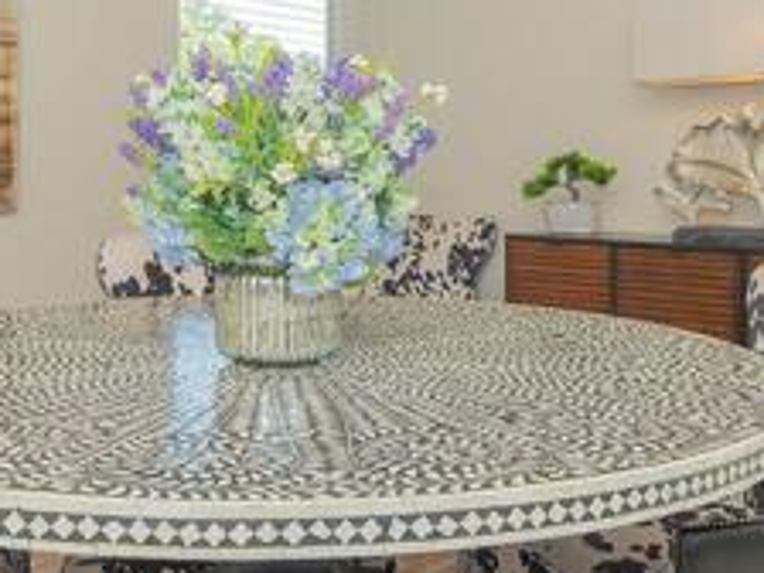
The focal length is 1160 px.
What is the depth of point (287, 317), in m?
1.79
